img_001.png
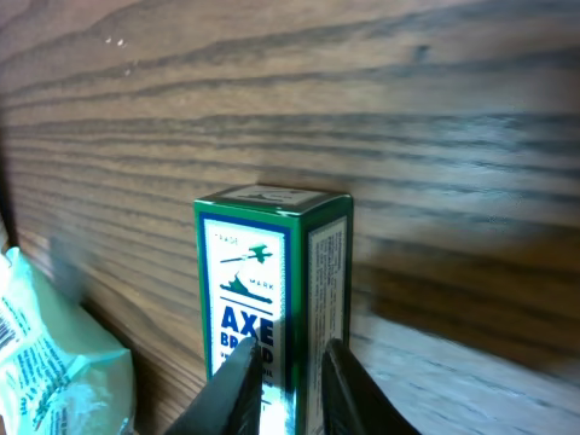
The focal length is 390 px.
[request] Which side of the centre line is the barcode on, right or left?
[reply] left
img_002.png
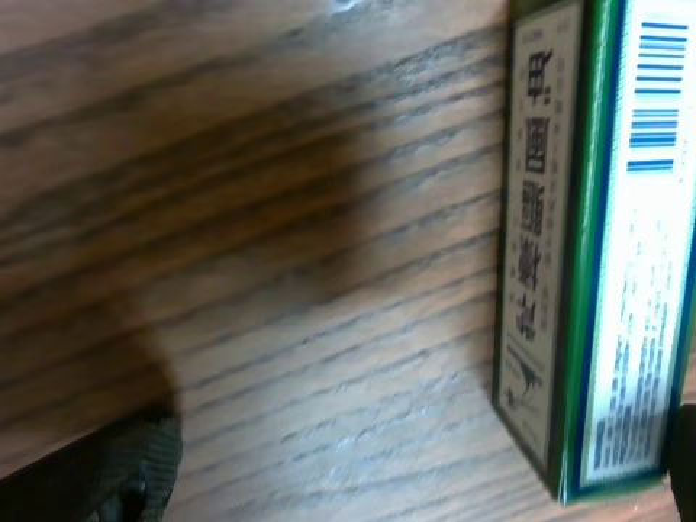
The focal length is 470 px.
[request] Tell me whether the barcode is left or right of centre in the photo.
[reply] right
